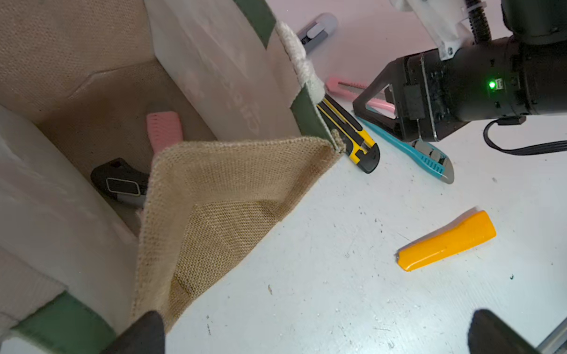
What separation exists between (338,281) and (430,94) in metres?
0.220

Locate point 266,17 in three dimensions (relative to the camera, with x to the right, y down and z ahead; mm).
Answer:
(-9, -88, 180)

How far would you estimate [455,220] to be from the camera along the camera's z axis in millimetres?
397

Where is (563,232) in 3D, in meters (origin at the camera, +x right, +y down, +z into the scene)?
(0.398, 0.075, 0.413)

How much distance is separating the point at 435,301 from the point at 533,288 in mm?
145

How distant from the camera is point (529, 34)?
6.65 inches

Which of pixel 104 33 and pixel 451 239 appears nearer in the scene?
pixel 104 33

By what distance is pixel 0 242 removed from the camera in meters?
0.156

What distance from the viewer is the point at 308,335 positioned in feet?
1.136

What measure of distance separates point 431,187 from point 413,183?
0.027 meters

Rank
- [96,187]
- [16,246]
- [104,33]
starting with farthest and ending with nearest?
[96,187]
[104,33]
[16,246]

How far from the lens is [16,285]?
142 millimetres

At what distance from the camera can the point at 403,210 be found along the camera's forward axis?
39.2 centimetres

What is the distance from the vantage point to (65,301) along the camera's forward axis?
146mm

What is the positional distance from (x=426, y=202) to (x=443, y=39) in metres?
0.216

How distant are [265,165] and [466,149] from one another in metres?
0.371

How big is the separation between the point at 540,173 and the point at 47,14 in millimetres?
598

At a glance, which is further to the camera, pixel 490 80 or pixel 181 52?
pixel 181 52

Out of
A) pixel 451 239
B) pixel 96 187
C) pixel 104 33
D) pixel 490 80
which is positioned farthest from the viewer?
pixel 451 239

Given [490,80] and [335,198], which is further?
[335,198]

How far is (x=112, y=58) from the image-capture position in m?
0.332

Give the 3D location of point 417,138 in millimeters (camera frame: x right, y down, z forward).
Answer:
(122, -33, 270)

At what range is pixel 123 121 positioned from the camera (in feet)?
1.222
